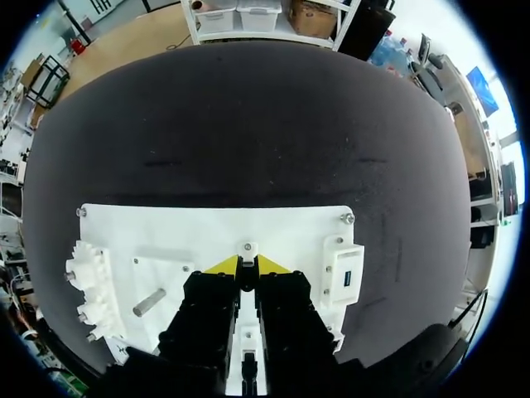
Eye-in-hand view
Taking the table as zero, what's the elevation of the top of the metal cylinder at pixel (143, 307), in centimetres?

About 5.5 cm.

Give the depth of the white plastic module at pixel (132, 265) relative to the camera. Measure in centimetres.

About 12.1 cm.

